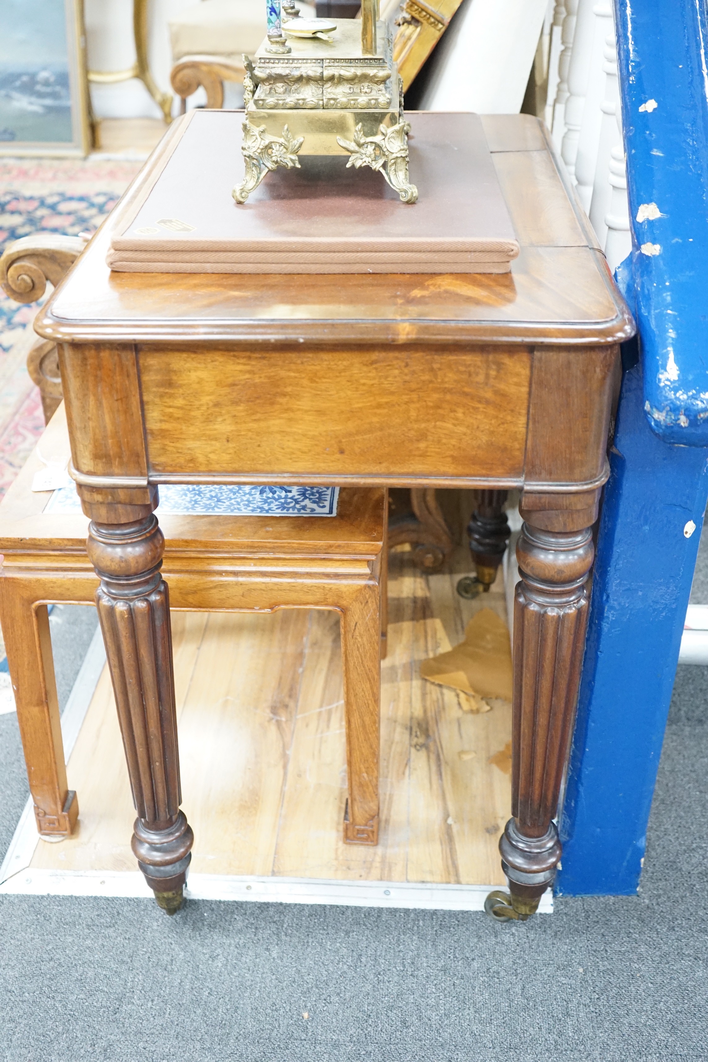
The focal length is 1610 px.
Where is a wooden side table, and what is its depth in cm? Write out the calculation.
Position in the image: (361, 428)
Edges: (74, 441), (603, 441)
Apparent span = 603 − 74 = 529 px
Actual span ≈ 50.4 cm
Distance from the camera = focal length × actual span / apparent span = 1610 × 50.4 / 529 = 153.4 cm
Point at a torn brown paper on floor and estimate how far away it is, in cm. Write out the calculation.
Position in the image: (477, 663)
Edges: (463, 706), (500, 617)
Apparent span = √((500 − 463)² + (706 − 617)²) = 96 px
Actual span ≈ 14.0 cm
Distance from the camera = focal length × actual span / apparent span = 1610 × 14.0 / 96 = 234.8 cm
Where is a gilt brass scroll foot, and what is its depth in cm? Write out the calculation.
Position in the image: (265, 156)
Edges: (233, 194), (289, 130)
Apparent span = √((289 − 233)² + (194 − 130)²) = 85 px
Actual span ≈ 8.6 cm
Distance from the camera = focal length × actual span / apparent span = 1610 × 8.6 / 85 = 162.9 cm
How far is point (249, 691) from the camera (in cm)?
227.9
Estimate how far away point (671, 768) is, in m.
2.138
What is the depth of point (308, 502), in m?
1.853
